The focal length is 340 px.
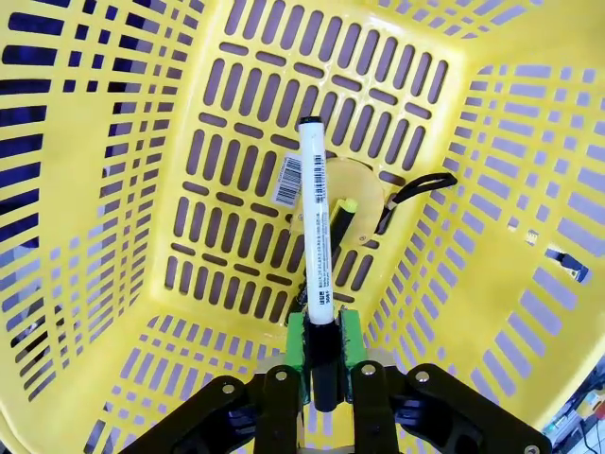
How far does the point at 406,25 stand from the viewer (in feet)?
0.653

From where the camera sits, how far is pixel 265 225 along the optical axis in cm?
26.1

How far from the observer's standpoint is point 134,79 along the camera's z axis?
0.158 meters

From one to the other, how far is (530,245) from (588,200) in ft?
0.122

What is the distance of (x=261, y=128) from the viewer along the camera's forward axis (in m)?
0.234

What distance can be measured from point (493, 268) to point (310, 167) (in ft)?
0.361

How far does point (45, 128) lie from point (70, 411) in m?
0.175

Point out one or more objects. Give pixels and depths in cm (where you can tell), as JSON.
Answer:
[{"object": "yellow tape measure", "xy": [358, 183], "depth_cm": 22.6}, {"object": "slim black pen", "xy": [342, 226]}, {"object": "black cap", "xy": [325, 370], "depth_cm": 13.3}, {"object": "basket floor", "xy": [222, 189], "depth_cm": 25.0}]

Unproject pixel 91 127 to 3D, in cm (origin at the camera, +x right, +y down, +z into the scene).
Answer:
(-10.2, -5.0, 14.0)

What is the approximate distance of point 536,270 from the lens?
127mm

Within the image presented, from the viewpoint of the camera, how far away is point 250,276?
10.90 inches

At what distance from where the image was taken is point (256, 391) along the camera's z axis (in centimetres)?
9.9

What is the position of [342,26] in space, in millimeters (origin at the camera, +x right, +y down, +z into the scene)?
(29, -139, 206)

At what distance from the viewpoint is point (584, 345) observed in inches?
3.60

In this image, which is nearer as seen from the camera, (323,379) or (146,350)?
(323,379)

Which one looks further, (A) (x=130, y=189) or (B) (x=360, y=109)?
(B) (x=360, y=109)

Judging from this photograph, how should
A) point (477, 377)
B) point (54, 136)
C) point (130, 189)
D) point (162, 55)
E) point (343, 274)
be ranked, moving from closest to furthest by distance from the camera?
point (54, 136)
point (477, 377)
point (162, 55)
point (130, 189)
point (343, 274)

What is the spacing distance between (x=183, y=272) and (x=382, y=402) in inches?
8.99
